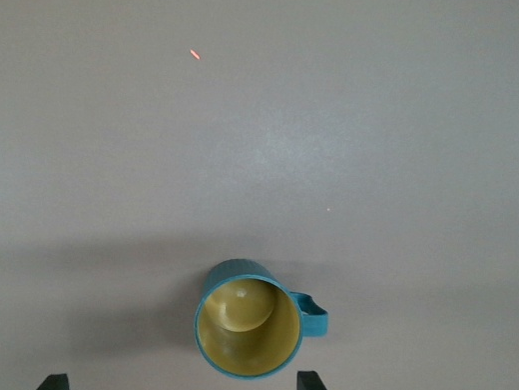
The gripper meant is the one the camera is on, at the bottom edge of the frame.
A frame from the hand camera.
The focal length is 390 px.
gripper lateral delta to the cup at <247, 319> ... right 5.0 cm
